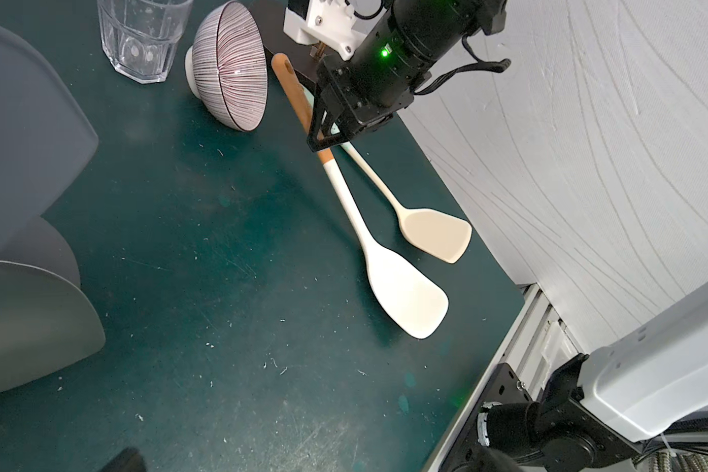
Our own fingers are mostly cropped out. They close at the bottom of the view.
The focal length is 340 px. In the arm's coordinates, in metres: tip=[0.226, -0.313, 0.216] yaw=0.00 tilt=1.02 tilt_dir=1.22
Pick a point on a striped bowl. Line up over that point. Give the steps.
Striped bowl: at (226, 55)
Where the gripper would land: (180, 462)
Offset right in the image ~ -0.021 m, ignoring height (the point only appears right of the landing spot because of the viewpoint)
Offset up in the image ~ 0.332 m
Image right, in the arm's axes = (cos(yaw), sin(yaw)) = (cos(0.00), sin(0.00)) = (1.000, 0.000)
Image up, in the arm's axes = (-sin(yaw), cos(yaw)) = (0.000, 1.000)
Move = offset right * image right + offset up * image up = -0.021 * (1.000, 0.000) + 0.332 * (0.000, 1.000) = (-0.021, 0.332) m
New position = tip + move = (0.226, -0.313) + (-0.021, 0.332) = (0.205, 0.019) m
Distance to move = sqrt((-0.021)**2 + 0.332**2) = 0.333 m
Lined up already (within 0.02 m)? 0.333 >= 0.02, so no
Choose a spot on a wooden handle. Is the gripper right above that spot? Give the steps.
Wooden handle: at (283, 69)
Where the gripper would land: (180, 462)
Offset right in the image ~ 0.038 m
Offset up in the image ~ 0.350 m
Image right, in the arm's axes = (cos(yaw), sin(yaw)) = (cos(0.00), sin(0.00)) = (1.000, 0.000)
Image up, in the arm's axes = (-sin(yaw), cos(yaw)) = (0.000, 1.000)
Move = offset right * image right + offset up * image up = 0.038 * (1.000, 0.000) + 0.350 * (0.000, 1.000) = (0.038, 0.350) m
New position = tip + move = (0.226, -0.313) + (0.038, 0.350) = (0.264, 0.037) m
Distance to move = sqrt(0.038**2 + 0.350**2) = 0.352 m
Lined up (within 0.02 m)? 0.352 >= 0.02, so no
